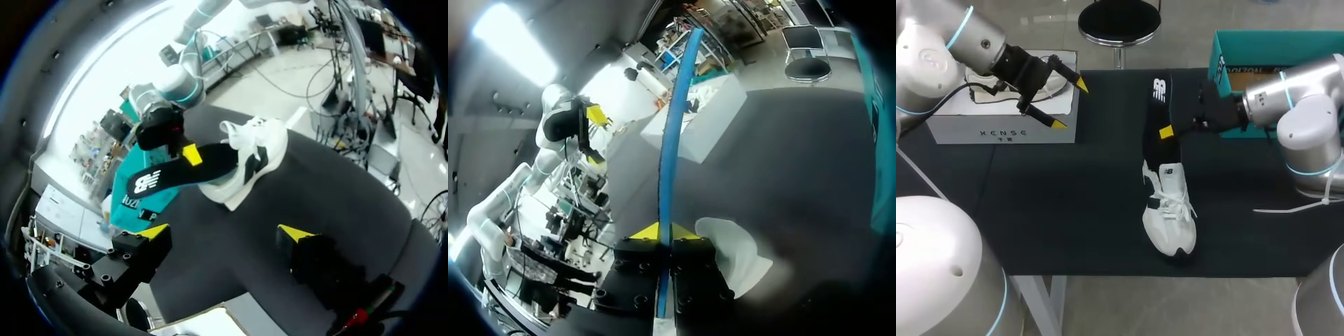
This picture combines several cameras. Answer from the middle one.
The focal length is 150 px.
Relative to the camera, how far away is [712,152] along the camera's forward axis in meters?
0.369

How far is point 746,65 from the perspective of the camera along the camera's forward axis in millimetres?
2384

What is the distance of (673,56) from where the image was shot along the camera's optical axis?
3.111m

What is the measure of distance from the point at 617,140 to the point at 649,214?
2070 mm

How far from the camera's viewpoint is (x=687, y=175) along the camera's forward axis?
39.1cm

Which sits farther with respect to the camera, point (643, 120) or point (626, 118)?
point (626, 118)

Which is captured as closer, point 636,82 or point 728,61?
point 728,61

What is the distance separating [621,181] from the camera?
0.797 metres

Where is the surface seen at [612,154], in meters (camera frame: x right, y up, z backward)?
(-0.667, 0.186, -1.723)

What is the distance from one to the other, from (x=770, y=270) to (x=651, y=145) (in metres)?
0.730

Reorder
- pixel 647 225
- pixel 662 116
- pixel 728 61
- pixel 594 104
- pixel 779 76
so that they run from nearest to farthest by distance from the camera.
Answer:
1. pixel 594 104
2. pixel 647 225
3. pixel 662 116
4. pixel 779 76
5. pixel 728 61

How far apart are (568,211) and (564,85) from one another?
12.344 ft

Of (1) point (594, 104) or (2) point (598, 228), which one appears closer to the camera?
(1) point (594, 104)

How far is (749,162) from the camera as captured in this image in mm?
264

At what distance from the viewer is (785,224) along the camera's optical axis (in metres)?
0.149

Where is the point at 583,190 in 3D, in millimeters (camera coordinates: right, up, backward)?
(-2190, -535, -3401)

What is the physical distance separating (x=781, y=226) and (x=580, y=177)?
14.258 feet

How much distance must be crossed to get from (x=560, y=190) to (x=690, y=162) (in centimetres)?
203.0

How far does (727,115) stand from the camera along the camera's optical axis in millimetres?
373

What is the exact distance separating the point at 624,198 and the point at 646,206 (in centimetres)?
20.7

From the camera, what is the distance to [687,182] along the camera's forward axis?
14.71 inches

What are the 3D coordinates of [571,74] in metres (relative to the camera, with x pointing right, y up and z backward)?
(-2.977, 2.930, -3.124)

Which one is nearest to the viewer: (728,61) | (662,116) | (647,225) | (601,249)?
(647,225)
